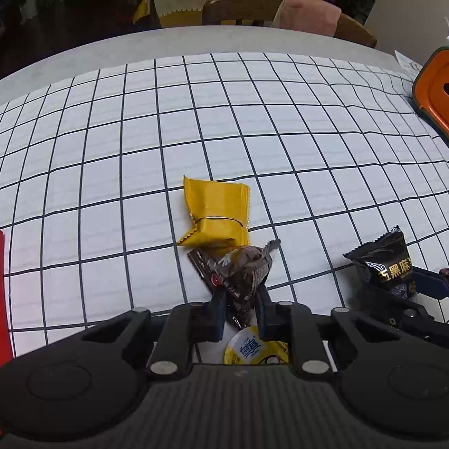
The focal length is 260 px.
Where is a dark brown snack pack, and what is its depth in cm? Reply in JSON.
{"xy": [239, 273], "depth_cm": 14.3}
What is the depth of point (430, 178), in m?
0.266
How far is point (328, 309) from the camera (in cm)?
18.2
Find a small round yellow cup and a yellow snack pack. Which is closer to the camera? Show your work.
Small round yellow cup: pixel (256, 351), depth ≈ 15.2 cm
Yellow snack pack: pixel (215, 214), depth ≈ 17.3 cm
Compare the depths: 15.2 < 17.3
Closer to the camera: small round yellow cup
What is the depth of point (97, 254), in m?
0.172
